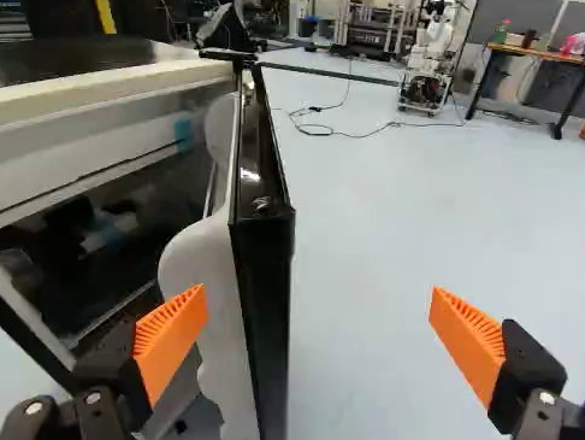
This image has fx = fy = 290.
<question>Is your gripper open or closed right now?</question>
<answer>It is open.</answer>
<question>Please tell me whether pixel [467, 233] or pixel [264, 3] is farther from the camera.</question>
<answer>Pixel [264, 3]</answer>
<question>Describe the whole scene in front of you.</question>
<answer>On the left is a black and white appliance with its door swung open, the door's dark edge pointing towards me. My two orange ribbed fingers are at the lower left and lower right, over a pale blue-grey floor. In the background are a white robot-like machine on a base, a cable lying on the floor, and a bench with some items on it.</answer>
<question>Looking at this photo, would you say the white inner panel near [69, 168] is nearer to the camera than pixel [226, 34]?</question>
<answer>Yes</answer>
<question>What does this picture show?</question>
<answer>It shows my orange-fingered gripper near the open door of a black and white appliance in a workshop or lab with a pale floor.</answer>
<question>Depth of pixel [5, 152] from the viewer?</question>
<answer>0.370 metres</answer>
